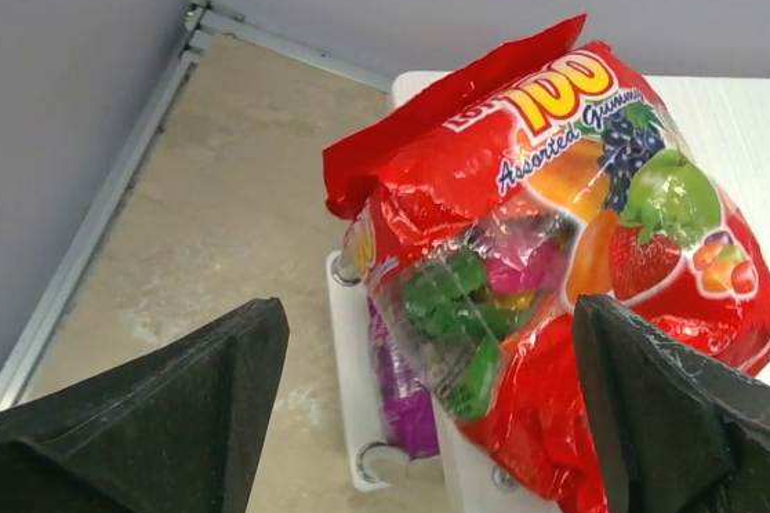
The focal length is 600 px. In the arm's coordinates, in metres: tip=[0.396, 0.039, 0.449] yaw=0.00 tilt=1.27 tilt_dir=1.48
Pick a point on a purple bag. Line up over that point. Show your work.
Purple bag: pixel (407, 408)
Spot straight below the gripper: (298, 427)
Gap right in the picture ≈ 0.069 m
Gap up in the picture ≈ 0.007 m
Picture right, in the arm's axes = (cos(yaw), sin(yaw)) = (cos(0.00), sin(0.00)) = (1.000, 0.000)
Picture up, in the arm's axes = (-sin(yaw), cos(yaw)) = (0.000, 1.000)
Move = gap right × picture right + gap up × picture up = 0.069 × (1.000, 0.000) + 0.007 × (0.000, 1.000) = (0.069, 0.007) m
Goal = tip + move = (0.396, 0.039) + (0.069, 0.007) = (0.465, 0.046) m
Length of the move = √(0.069² + 0.007²) = 0.069 m
Lined up before moving (within 0.02 m)? 0.069 ≥ 0.02, so no
